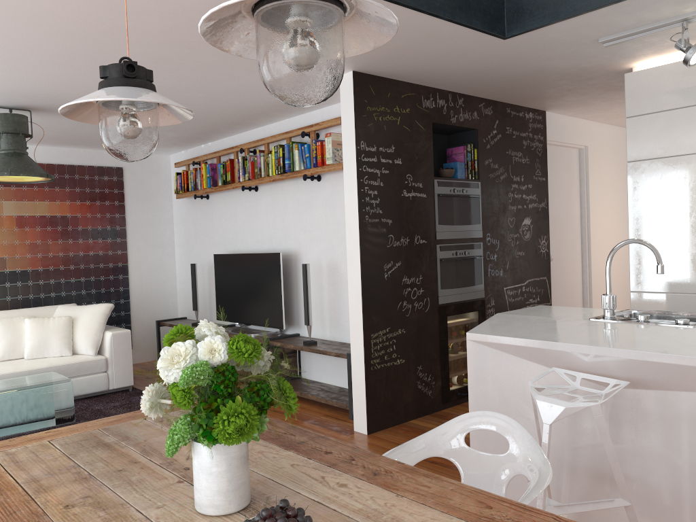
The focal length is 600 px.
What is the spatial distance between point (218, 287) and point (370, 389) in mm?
2695

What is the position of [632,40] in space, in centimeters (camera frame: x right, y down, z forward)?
(174, -135, 370)

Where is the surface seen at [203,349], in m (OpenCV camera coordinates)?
(-0.32, 0.20, 1.35)

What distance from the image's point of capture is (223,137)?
6.42 metres

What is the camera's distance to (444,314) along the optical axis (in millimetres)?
4706

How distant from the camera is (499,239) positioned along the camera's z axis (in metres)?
5.21

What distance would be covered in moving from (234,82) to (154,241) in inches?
140

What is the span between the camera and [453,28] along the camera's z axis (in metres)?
3.36

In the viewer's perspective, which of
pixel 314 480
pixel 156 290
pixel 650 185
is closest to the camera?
pixel 314 480

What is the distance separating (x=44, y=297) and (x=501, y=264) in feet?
15.7

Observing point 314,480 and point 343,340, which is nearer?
point 314,480

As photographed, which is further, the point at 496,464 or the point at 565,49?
the point at 565,49

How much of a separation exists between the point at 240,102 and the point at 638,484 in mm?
3867

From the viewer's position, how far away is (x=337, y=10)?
109 cm

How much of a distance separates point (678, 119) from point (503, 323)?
2.04 m

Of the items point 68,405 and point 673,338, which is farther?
point 68,405

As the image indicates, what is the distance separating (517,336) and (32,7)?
2.74m

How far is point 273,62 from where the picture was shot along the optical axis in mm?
1072

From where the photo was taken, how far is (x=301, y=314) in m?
5.59

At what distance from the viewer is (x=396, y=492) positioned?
1464 millimetres

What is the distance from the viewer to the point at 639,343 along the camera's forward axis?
8.12 ft

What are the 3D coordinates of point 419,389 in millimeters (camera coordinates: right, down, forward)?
(539, 969, 4534)

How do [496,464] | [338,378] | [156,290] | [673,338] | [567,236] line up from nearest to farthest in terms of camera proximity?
[496,464] < [673,338] < [338,378] < [567,236] < [156,290]
